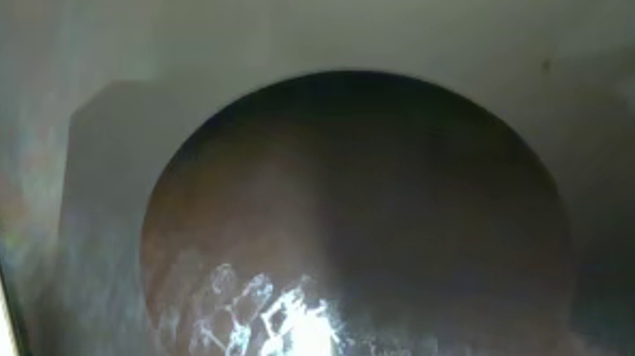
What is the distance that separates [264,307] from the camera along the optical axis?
77mm

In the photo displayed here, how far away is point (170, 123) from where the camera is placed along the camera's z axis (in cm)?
7.1

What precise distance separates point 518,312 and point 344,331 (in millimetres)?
20

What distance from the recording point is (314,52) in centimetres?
6.8

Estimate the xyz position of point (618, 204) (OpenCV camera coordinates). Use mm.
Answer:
(31, 3, 71)

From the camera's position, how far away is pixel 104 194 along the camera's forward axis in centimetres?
7.4

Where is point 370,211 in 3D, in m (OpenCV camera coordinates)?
(0.006, 0.004, 0.073)

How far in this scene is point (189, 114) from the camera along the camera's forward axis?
71 mm

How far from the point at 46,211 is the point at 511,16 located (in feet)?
0.168

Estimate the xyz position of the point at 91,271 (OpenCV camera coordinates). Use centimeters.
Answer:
(-2.5, 1.0, 7.7)

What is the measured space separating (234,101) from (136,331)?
2.9 centimetres

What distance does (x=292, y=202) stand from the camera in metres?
0.073

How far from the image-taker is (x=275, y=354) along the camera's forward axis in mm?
79

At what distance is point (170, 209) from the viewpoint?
7.4 cm

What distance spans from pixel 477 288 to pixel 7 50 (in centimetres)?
5.4

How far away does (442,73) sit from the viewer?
67 mm
